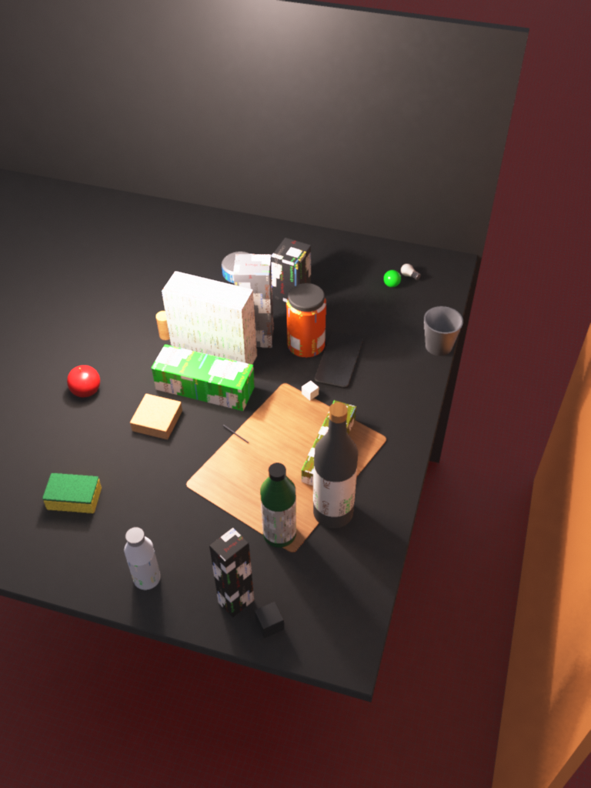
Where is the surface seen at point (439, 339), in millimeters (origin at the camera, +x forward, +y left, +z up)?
(1811, -310, 117)

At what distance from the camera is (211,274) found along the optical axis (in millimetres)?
2042

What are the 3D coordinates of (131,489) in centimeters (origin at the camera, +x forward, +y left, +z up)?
(163.3, 31.7, -18.6)

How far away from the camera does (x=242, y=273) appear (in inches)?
67.77

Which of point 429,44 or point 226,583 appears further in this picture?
point 429,44

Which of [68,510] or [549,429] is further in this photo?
[549,429]

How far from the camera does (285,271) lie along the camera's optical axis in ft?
6.248

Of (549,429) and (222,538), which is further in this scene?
(549,429)

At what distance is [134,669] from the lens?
7.522ft

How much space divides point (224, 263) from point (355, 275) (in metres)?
0.318

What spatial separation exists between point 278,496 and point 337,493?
115 mm

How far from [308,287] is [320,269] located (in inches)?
11.05

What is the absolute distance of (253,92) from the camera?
193.0 centimetres

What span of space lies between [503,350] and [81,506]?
1.918 m

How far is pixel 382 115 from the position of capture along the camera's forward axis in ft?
6.166

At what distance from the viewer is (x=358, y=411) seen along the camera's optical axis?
1.758m

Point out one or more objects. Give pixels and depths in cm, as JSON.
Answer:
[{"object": "bulb", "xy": [409, 272], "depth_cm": 201.1}, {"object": "cylinder", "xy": [162, 325], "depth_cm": 186.4}]

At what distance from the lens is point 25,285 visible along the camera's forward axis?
2.019 meters
